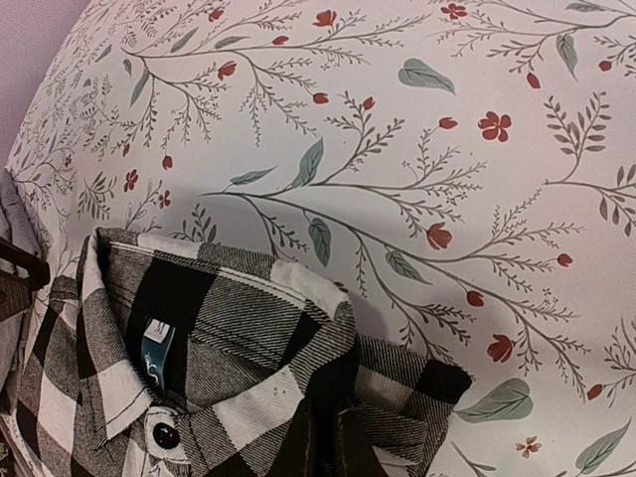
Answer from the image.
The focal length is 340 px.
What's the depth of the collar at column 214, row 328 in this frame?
The collar at column 214, row 328 sits about 0.121 meters away.
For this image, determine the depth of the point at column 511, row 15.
About 0.144 meters from the camera.
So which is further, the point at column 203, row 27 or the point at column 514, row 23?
That's the point at column 203, row 27.
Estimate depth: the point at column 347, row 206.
Close to 0.158 meters.
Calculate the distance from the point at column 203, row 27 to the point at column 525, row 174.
About 0.255 meters.
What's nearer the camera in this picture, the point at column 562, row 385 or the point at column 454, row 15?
I'd say the point at column 562, row 385.
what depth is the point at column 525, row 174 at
About 0.131 meters from the camera.
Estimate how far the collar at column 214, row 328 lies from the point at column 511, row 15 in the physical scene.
Best guess: 0.222 meters.
